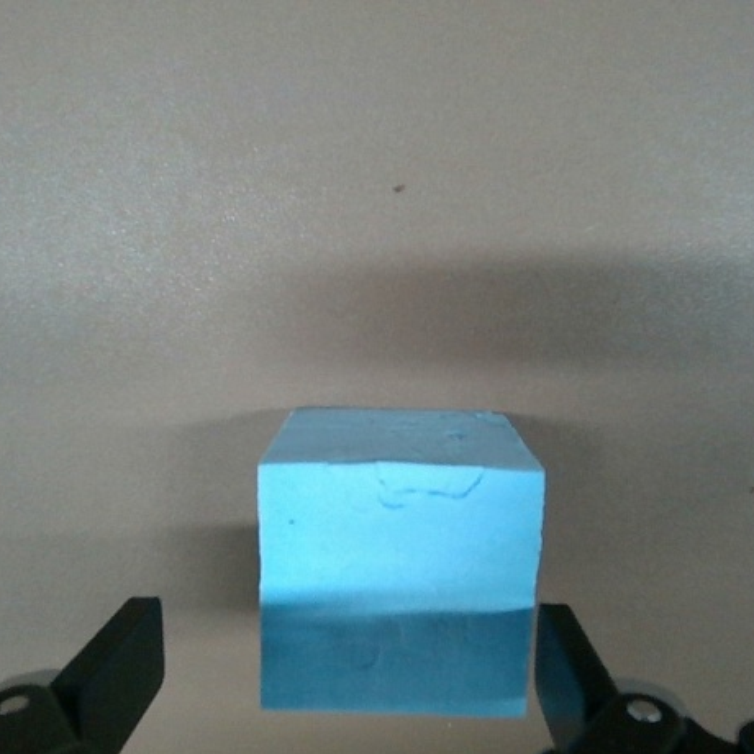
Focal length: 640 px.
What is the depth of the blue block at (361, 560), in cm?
13.3
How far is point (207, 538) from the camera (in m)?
0.193
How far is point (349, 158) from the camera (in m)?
0.176
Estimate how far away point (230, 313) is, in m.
0.182
